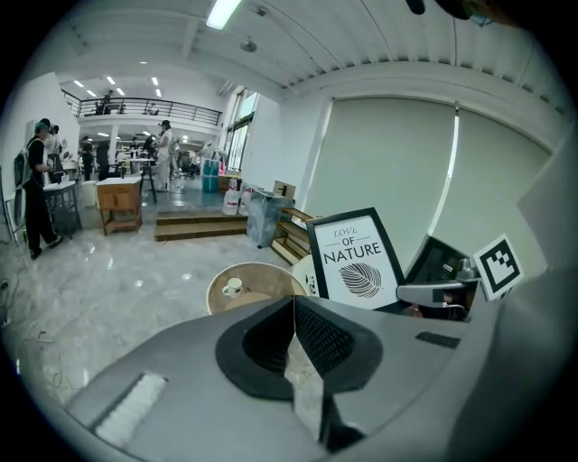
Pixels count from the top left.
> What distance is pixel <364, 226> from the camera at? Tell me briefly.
Pixel <364, 226> lies at roughly 0.25 m from the camera.
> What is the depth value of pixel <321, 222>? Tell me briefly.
The distance between the lens and pixel <321, 222> is 0.28 m.
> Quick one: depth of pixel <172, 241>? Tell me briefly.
Along the camera's viewing axis, pixel <172, 241> is 1.54 m out.
